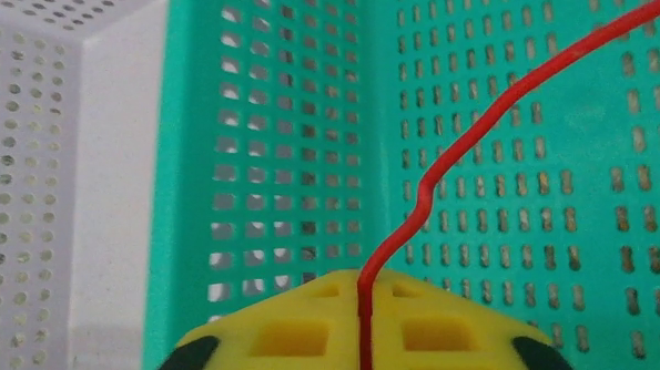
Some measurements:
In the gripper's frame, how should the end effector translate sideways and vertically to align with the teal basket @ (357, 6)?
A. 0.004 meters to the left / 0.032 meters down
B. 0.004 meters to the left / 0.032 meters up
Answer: B.
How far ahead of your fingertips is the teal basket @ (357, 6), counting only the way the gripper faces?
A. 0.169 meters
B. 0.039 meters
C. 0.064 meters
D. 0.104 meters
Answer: A.
